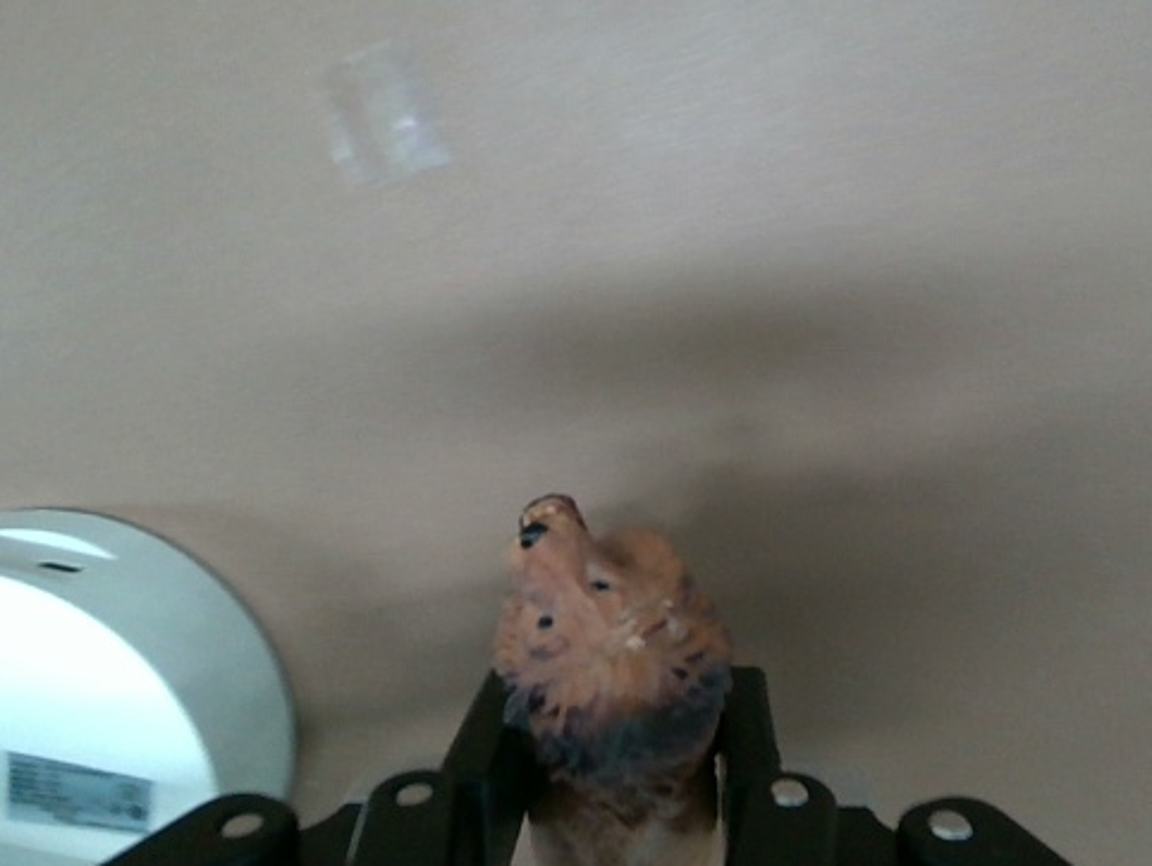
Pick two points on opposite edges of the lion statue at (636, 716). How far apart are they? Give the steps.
Physical span: about 3.3 cm
Opposite edges: (507, 712), (720, 720)
Span in pixels = sqrt((720 - 507)^2 + (720 - 712)^2) = 213 px
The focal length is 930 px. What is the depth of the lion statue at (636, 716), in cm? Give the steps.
Depth = focal length * physical span / span in pixels = 930 * 3.3 / 213 = 14.4 cm
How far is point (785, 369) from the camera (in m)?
0.216
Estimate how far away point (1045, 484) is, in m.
0.219
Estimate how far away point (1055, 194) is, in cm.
20.7
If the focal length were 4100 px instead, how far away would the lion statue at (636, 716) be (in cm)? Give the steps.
Depth = focal length * physical span / span in pixels = 4100 * 3.3 / 213 = 63.5 cm
